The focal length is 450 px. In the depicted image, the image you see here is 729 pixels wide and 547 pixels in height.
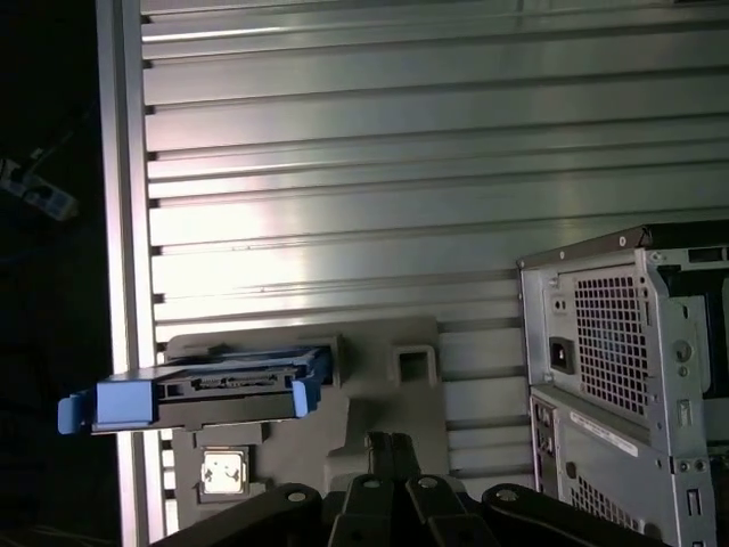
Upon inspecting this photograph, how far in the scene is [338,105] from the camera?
14.75 inches

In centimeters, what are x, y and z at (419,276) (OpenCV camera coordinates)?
(4.5, -0.3, 36.8)

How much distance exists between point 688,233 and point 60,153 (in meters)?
1.42

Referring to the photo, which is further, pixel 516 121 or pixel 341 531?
pixel 516 121

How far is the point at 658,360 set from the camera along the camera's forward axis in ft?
0.64

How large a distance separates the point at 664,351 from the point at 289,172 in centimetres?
28.8

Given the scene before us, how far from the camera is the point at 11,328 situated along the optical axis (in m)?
1.17

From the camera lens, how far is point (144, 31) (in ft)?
1.24

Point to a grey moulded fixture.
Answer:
(393, 362)

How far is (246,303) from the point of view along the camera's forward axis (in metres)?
0.37

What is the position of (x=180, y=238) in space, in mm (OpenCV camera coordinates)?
(-152, -34, 370)

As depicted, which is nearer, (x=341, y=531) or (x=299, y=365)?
(x=341, y=531)

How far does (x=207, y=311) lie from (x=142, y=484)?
0.492 ft

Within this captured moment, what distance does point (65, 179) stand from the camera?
1190mm

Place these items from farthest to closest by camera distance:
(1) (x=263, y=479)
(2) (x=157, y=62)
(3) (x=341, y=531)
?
(2) (x=157, y=62), (1) (x=263, y=479), (3) (x=341, y=531)

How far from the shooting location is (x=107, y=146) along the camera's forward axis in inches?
14.64

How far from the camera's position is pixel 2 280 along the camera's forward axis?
1.17 meters

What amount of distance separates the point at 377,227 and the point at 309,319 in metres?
0.09
